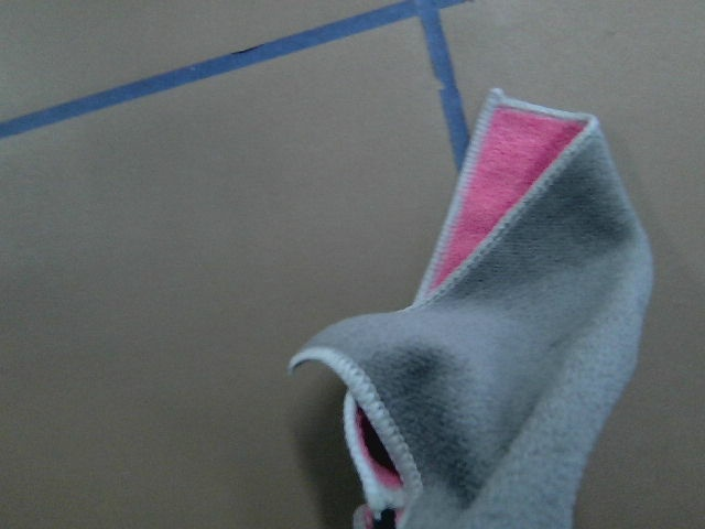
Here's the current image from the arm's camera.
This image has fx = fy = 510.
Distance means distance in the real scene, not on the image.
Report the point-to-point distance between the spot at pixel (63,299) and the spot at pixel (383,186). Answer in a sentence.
As the crow flies, the spot at pixel (63,299) to the spot at pixel (383,186) is 7.0 inches.

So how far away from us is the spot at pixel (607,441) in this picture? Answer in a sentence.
From where the picture was taken, the spot at pixel (607,441) is about 8.7 inches away.

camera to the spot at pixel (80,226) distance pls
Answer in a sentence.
Along the camera's viewing axis, the spot at pixel (80,226) is 10.7 inches out.

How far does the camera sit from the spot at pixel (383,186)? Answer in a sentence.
The image puts the spot at pixel (383,186) at a depth of 9.8 inches.

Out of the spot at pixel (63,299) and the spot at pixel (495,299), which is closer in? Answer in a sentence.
Between the spot at pixel (495,299) and the spot at pixel (63,299), the nearer to the camera turns out to be the spot at pixel (495,299).

